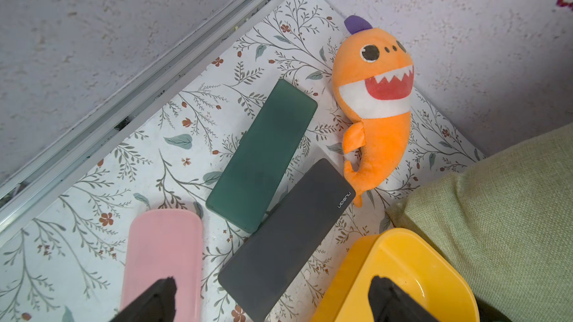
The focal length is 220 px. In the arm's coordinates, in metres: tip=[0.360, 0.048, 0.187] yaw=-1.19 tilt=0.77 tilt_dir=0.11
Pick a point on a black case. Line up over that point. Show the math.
Black case: pixel (256, 276)
Spot straight below the gripper: (244, 253)
Error right in the image ≈ 0.015 m
Error up in the image ≈ -0.022 m
Image right, in the arm's axes = (cos(yaw), sin(yaw)) = (cos(-1.19), sin(-1.19)) = (0.372, -0.928)
Image up, in the arm's axes = (-sin(yaw), cos(yaw)) = (0.928, 0.372)
Move = error right · image right + error up · image up = 0.015 · (0.372, -0.928) + (-0.022) · (0.928, 0.372) = (-0.015, -0.022) m
Target = tip + move = (0.360, 0.048) + (-0.015, -0.022) = (0.345, 0.026) m
Distance to move = √((-0.015)² + (-0.022)²) = 0.027 m
Already lined up (within 0.02 m)? 0.027 ≥ 0.02, so no
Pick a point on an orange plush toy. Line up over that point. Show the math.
Orange plush toy: pixel (374, 68)
Spot straight below the gripper: (244, 253)
Error right in the image ≈ 0.145 m
Error up in the image ≈ 0.205 m
Image right, in the arm's axes = (cos(yaw), sin(yaw)) = (cos(-1.19), sin(-1.19)) = (0.372, -0.928)
Image up, in the arm's axes = (-sin(yaw), cos(yaw)) = (0.928, 0.372)
Move = error right · image right + error up · image up = 0.145 · (0.372, -0.928) + 0.205 · (0.928, 0.372) = (0.244, -0.058) m
Target = tip + move = (0.360, 0.048) + (0.244, -0.058) = (0.604, -0.010) m
Distance to move = √(0.244² + (-0.058)²) = 0.251 m
Already lined up (within 0.02 m)? 0.251 ≥ 0.02, so no
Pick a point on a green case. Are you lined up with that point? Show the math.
Green case: pixel (239, 199)
Spot straight below the gripper: (244, 253)
Error right in the image ≈ -0.007 m
Error up in the image ≈ 0.057 m
Image right, in the arm's axes = (cos(yaw), sin(yaw)) = (cos(-1.19), sin(-1.19)) = (0.372, -0.928)
Image up, in the arm's axes = (-sin(yaw), cos(yaw)) = (0.928, 0.372)
Move = error right · image right + error up · image up = -0.007 · (0.372, -0.928) + 0.057 · (0.928, 0.372) = (0.050, 0.028) m
Target = tip + move = (0.360, 0.048) + (0.050, 0.028) = (0.410, 0.076) m
Distance to move = √(0.050² + 0.028²) = 0.057 m
Lined up (within 0.02 m)? 0.057 ≥ 0.02, so no
